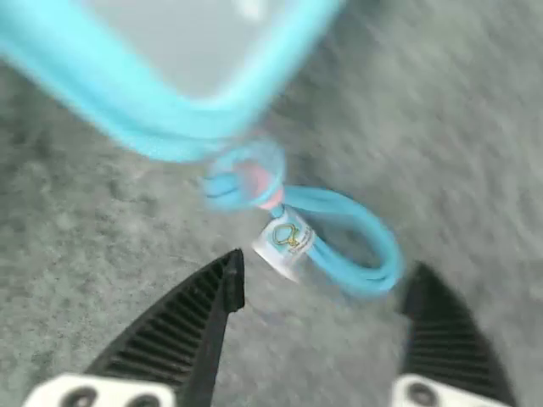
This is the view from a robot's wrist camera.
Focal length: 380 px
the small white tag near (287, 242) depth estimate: 8 inches
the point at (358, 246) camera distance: 8 inches
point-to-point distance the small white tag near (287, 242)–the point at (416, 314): 4 inches
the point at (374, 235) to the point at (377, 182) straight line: 1 inch
